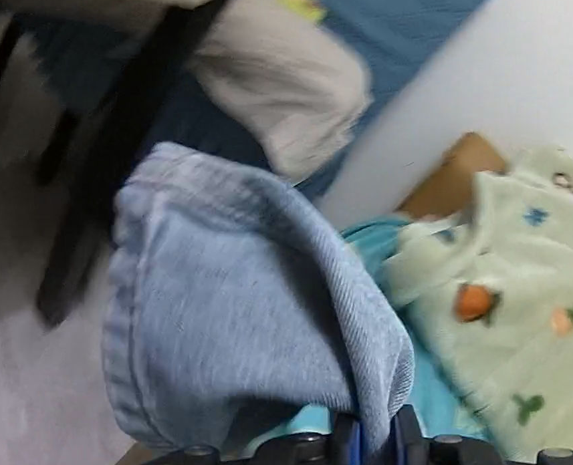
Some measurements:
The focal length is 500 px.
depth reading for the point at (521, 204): 67.3 cm.
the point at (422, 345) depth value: 54.8 cm.
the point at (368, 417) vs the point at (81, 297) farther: The point at (81, 297).
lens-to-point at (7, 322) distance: 69.8 cm.
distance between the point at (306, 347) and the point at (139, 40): 72.1 cm.
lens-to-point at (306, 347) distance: 13.3 cm.
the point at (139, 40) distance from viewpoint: 72.3 cm.
